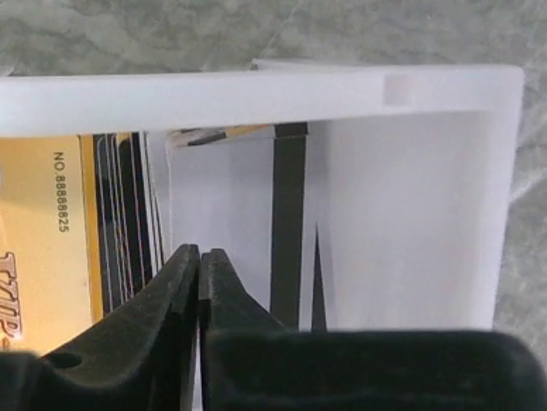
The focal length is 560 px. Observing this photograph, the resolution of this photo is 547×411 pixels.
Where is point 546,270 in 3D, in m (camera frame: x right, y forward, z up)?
(0.126, 0.270, -0.030)

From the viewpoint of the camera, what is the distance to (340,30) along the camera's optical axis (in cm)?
19.8

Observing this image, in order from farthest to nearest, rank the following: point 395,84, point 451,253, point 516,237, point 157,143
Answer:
point 516,237, point 157,143, point 451,253, point 395,84

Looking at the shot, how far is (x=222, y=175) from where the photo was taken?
0.631 ft

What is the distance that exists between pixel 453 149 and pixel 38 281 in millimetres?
125

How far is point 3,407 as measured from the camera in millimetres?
31

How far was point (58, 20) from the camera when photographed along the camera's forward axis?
162mm

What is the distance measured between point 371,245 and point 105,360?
0.411 ft

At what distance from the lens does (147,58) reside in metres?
0.175

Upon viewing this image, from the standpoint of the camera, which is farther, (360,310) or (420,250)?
(360,310)

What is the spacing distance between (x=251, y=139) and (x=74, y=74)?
0.063 meters

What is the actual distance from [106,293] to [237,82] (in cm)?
9.7

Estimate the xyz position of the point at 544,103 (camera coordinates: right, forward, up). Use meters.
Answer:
(0.114, 0.243, 0.043)

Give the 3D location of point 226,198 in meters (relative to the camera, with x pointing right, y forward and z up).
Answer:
(-0.017, 0.195, 0.003)

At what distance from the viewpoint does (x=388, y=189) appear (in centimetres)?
17.5

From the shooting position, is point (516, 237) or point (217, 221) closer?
point (217, 221)

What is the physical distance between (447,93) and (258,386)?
0.360ft

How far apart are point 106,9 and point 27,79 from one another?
8.2cm

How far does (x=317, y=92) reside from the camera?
116 millimetres

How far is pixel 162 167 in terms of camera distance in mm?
182

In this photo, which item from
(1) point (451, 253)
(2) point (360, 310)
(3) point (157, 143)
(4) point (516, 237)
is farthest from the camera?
(4) point (516, 237)

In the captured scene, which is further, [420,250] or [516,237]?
[516,237]

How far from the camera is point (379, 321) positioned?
18.6 cm
